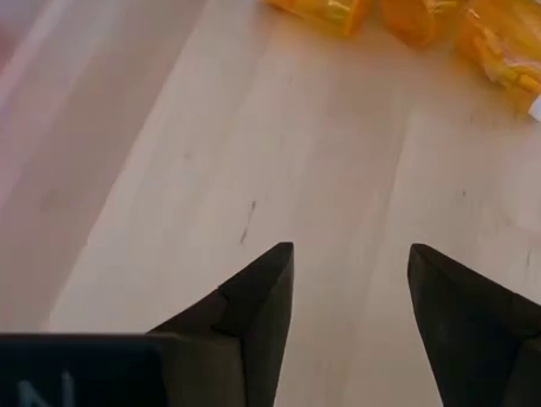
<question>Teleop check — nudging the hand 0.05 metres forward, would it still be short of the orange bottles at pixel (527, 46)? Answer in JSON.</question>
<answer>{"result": true}</answer>
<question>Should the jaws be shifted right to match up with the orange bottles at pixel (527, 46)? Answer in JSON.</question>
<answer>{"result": true}</answer>
